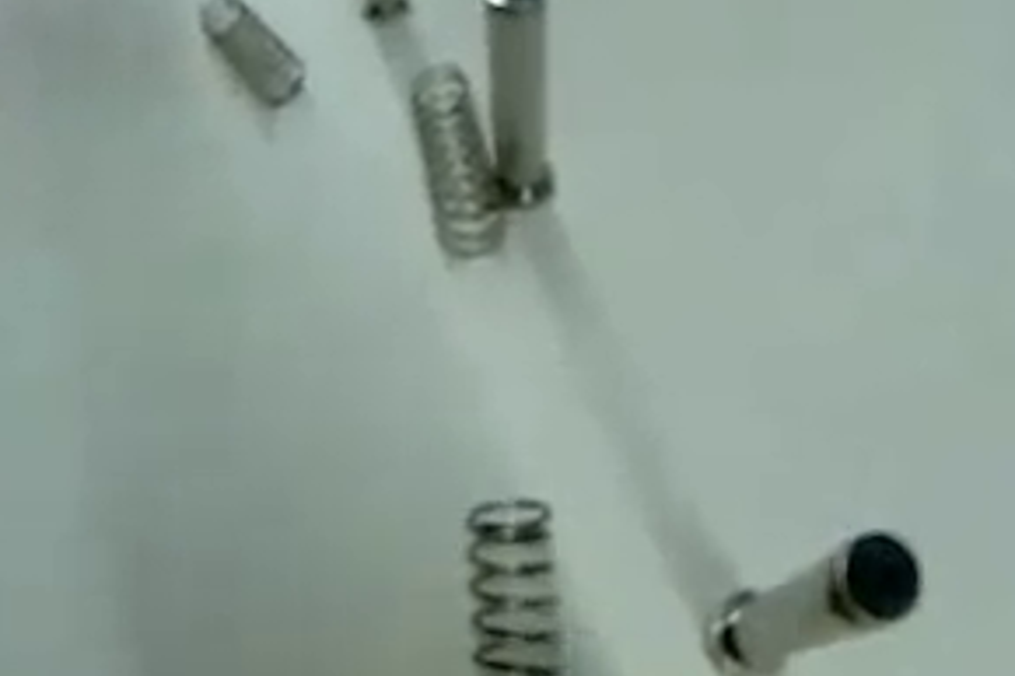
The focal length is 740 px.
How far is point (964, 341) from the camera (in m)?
0.154
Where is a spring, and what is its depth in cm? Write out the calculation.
Pixel: (519, 656)
Opposite edges: (473, 649), (560, 645)
Span in pixels = sqrt((560 - 473)^2 + (649 - 645)^2) = 87 px
Actual span ≈ 1.6 cm
Distance from the camera = focal length * actual span / span in pixels = 740 * 1.6 / 87 = 13.6 cm
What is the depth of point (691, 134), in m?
0.182
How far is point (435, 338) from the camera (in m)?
0.156
